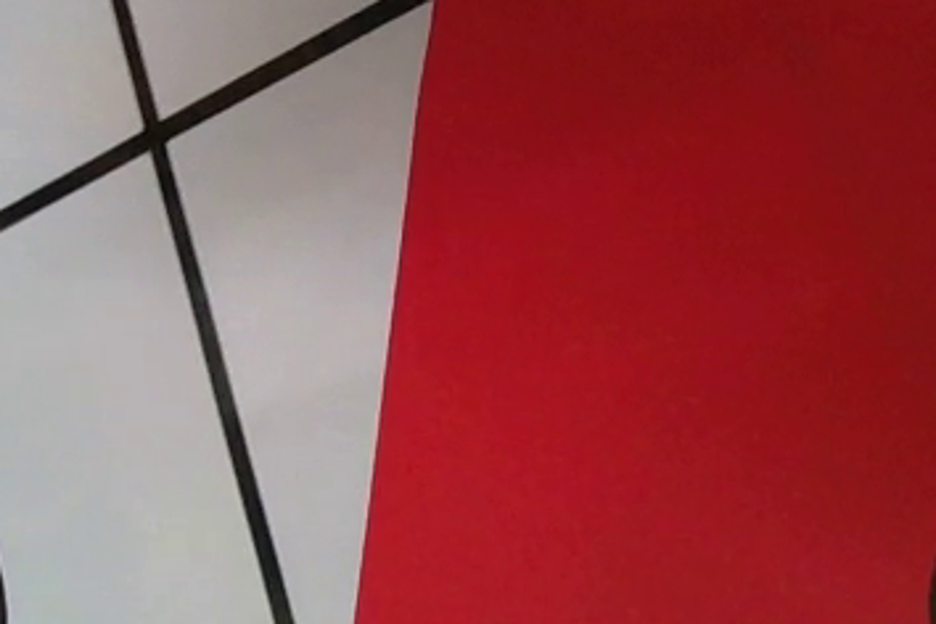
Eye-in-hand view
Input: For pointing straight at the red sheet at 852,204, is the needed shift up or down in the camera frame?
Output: up
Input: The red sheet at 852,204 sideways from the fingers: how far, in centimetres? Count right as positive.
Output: 4.7
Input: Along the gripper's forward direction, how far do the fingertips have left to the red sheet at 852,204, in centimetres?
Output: 4.3
